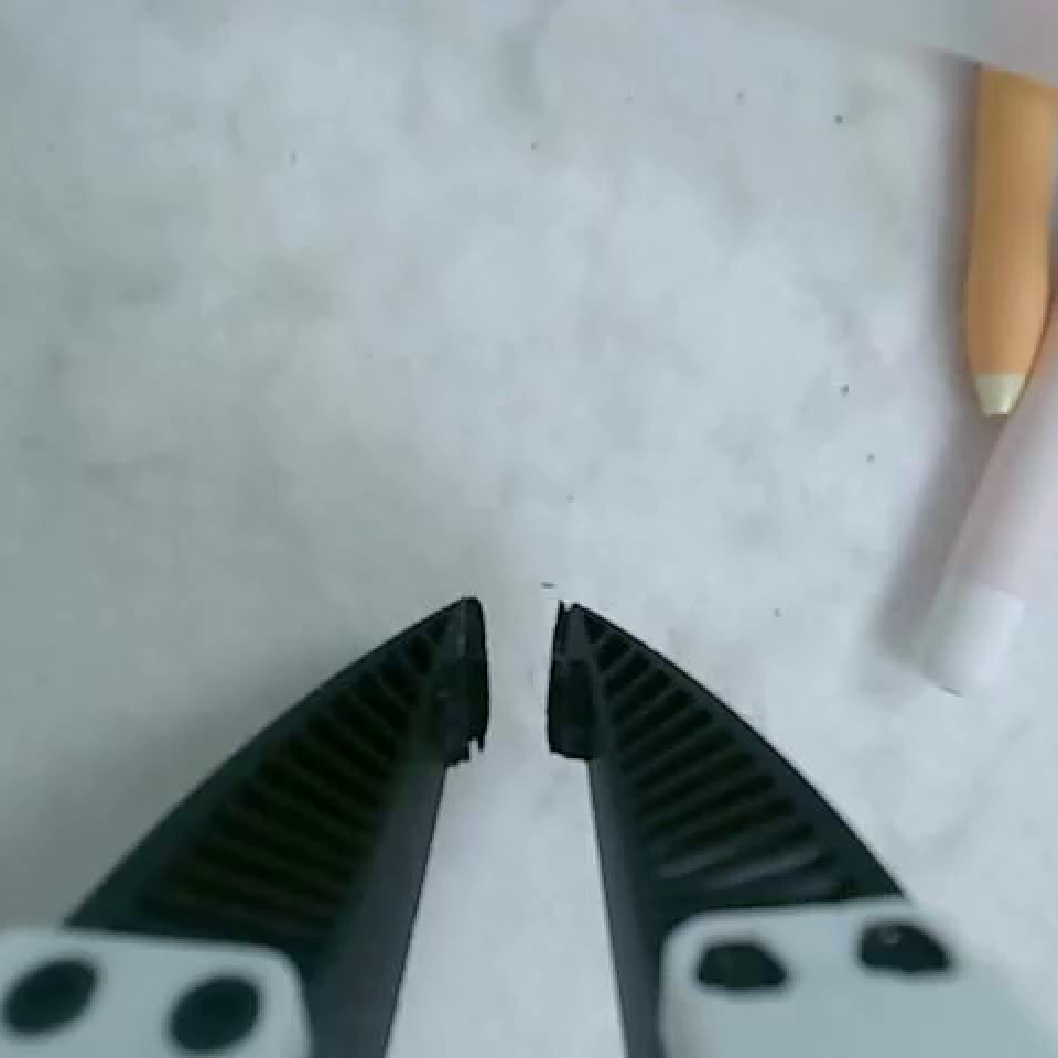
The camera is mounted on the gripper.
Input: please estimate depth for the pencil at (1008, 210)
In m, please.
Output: Around 0.183 meters
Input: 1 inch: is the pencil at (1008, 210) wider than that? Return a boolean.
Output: False
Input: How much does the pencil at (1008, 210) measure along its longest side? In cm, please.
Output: Around 6.2 centimeters
